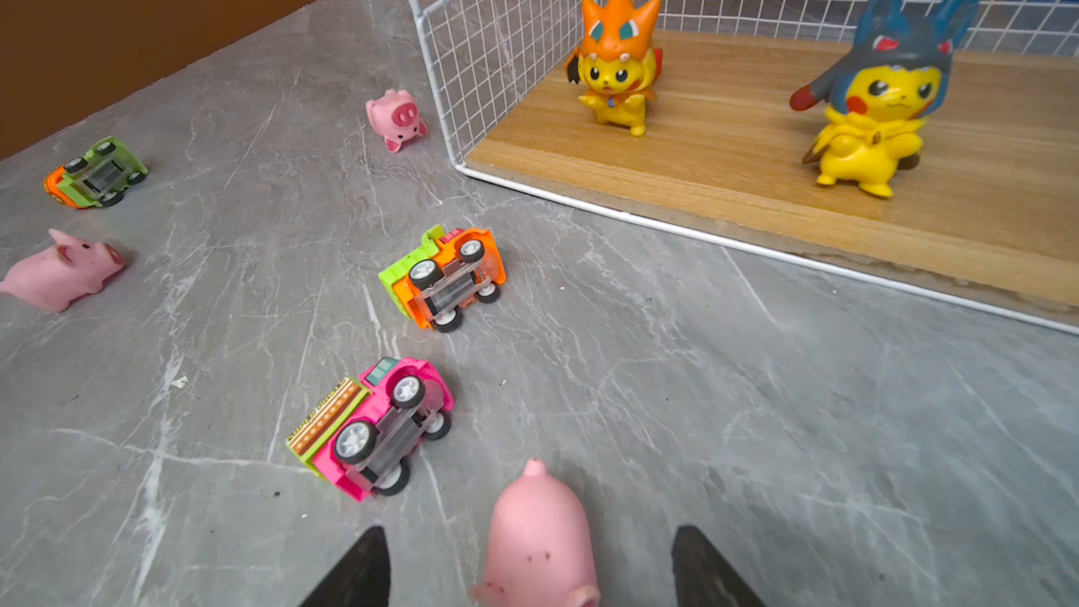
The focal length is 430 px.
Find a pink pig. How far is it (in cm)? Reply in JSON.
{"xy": [538, 594], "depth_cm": 10.5}
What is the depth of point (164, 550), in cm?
15.3
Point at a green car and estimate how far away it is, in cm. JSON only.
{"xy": [94, 179], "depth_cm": 29.9}
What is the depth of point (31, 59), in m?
0.422
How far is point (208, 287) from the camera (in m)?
0.238
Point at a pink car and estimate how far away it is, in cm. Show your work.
Location: (394, 414)
Edge pixels: (341, 392), (414, 449)
Span in the image = √((414 − 341)² + (449 − 392)²) = 93 px
Physical span ≈ 3.2 cm
Distance = focal length × physical span / span in the image = 430 × 3.2 / 93 = 14.8 cm
